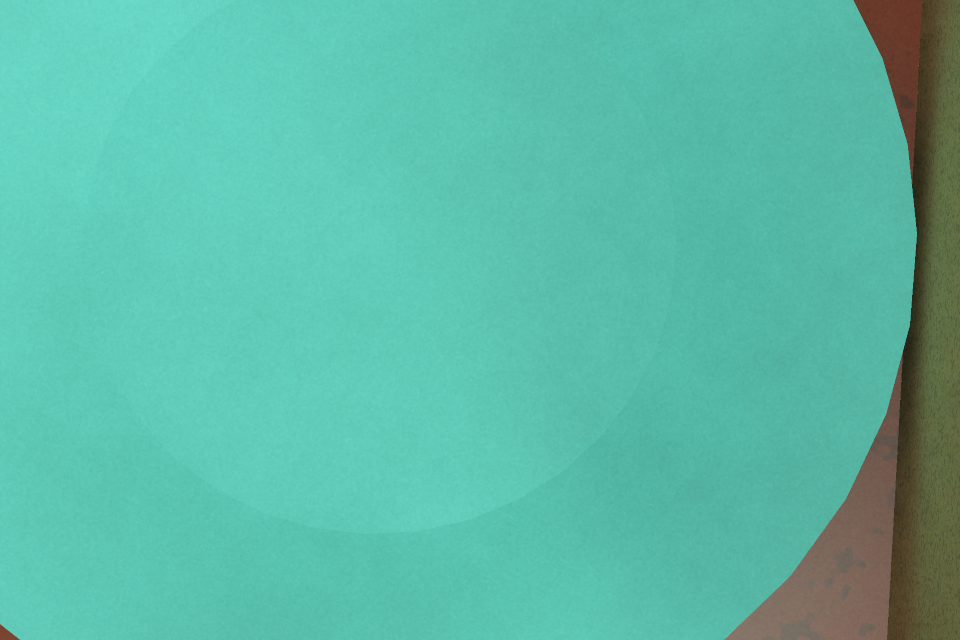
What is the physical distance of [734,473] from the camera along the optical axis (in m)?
0.404

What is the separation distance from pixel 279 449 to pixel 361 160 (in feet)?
0.189

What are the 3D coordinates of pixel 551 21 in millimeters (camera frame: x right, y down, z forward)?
(14, -58, 435)

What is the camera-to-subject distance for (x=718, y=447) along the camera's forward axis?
407 mm

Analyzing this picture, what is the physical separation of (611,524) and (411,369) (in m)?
0.047

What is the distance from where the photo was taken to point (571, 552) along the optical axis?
1.325 feet

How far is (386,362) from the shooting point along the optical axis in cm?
41.8

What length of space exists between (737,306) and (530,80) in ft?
0.196

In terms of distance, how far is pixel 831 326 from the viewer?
40.8 centimetres

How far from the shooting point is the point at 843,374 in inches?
15.93

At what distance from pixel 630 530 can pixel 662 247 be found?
5.6 centimetres

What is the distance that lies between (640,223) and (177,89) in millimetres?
92

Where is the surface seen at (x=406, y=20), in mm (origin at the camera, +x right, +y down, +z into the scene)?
(-14, -58, 435)

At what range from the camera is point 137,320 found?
0.420 meters

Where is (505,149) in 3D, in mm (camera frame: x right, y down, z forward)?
(5, -32, 429)

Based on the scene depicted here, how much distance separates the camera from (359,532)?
410mm

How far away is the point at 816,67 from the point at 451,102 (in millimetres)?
69

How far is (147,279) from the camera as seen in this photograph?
16.61 inches
